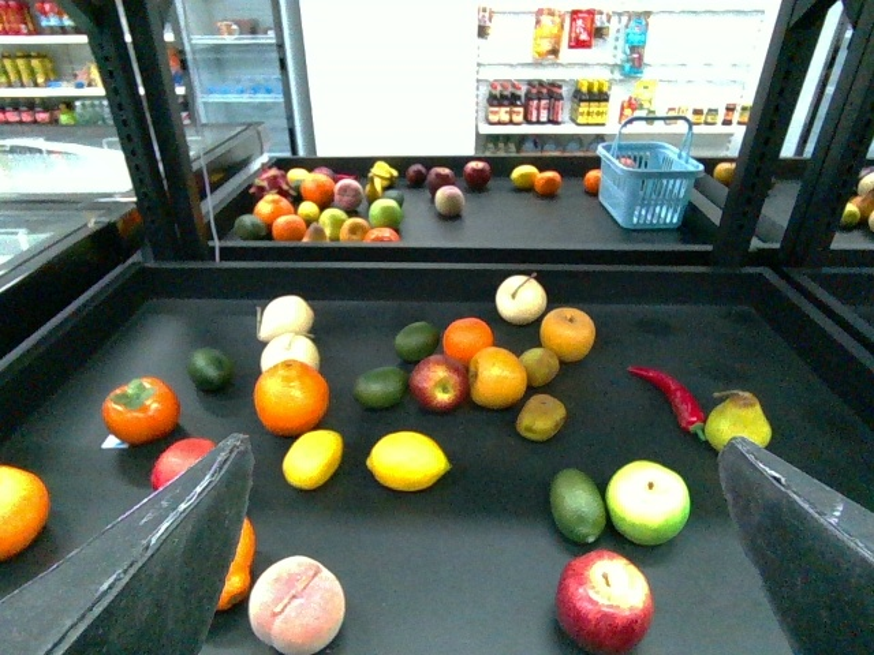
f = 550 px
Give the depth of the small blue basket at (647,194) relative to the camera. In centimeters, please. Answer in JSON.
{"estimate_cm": 133.1}
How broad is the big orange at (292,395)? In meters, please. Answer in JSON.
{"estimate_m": 0.094}
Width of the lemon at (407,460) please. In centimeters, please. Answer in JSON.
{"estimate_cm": 7.6}
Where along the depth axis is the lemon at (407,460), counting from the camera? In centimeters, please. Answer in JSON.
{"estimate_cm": 62.5}
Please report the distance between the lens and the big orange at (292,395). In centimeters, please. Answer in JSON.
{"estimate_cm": 68.7}
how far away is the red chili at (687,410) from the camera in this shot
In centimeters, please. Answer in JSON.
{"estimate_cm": 72.8}
